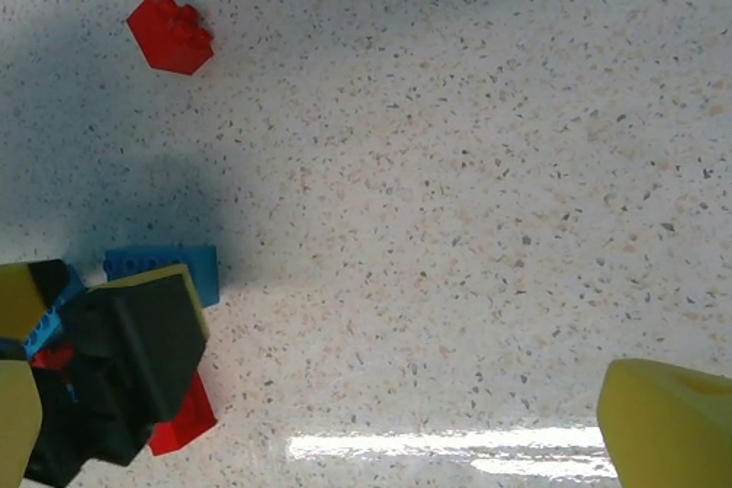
(1) In top-left-origin pixel coordinates, would checking whether the y of the blue brick seen at (x=127, y=262) exceeds the y of the red lego seen at (x=172, y=39) return true?
1: yes
2: no
Solution: 1
(2) Of two statements, 'the red lego seen at (x=172, y=39) is left of the centre' and 'the red lego seen at (x=172, y=39) is right of the centre', which is false, the first or the second?
1: the second
2: the first
Solution: 1
